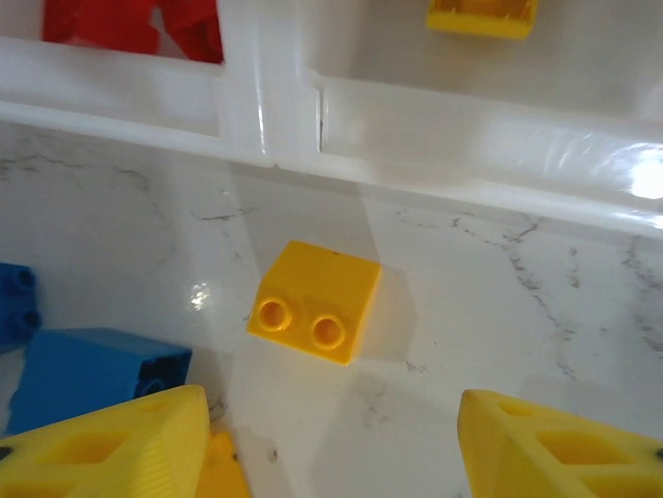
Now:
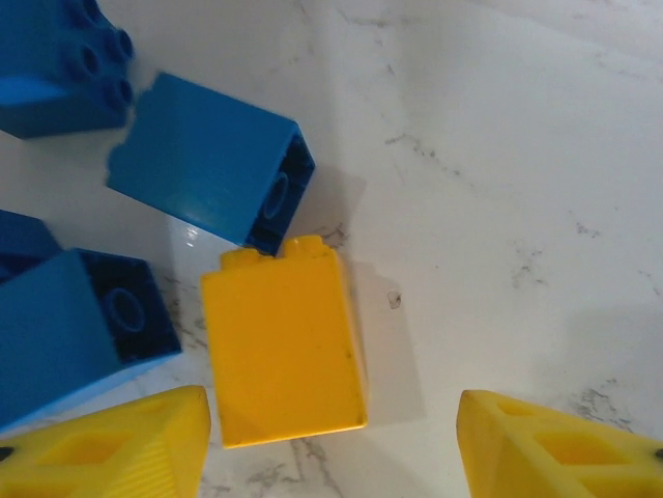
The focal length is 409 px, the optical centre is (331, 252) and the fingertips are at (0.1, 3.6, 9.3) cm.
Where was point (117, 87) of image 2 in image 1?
[21, 320]
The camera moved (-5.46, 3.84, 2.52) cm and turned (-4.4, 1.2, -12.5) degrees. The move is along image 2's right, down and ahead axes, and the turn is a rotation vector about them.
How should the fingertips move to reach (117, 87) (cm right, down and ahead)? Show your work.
Match in image 1: (21, 320)
Lens distortion: small
Corrected for the turn = (21, 320) rotated by (4.4, -1.2, 12.5) degrees = (4, 219)
Disparity in y = 219 - 87 = 132 px
Pixels from centre = 219 - 252 = -33 px
Depth = (focal length * move down - pixels from centre * move ahead) / disparity = (409 * 3.84 - (-33) * 2.52) / 132 = (1570.56 - (-83.16)) / 132 = 1653.72 / 132 = 12.5 cm
Right of the camera = (x - centre x) * depth / focal length = (117 - 331) * 12.5 / 409 = -6.5 cm
Down from the camera = (y - centre y) * depth / focal length = (87 - 252) * 12.5 / 409 = -5.0 cm
From the fingertips = (right, down, depth) - fingertips = (-6.5, -5.0, 12.5) - (0.1, 3.6, 9.3) = (-6.6, -8.6, 3.2) cm
Between the fingers? no
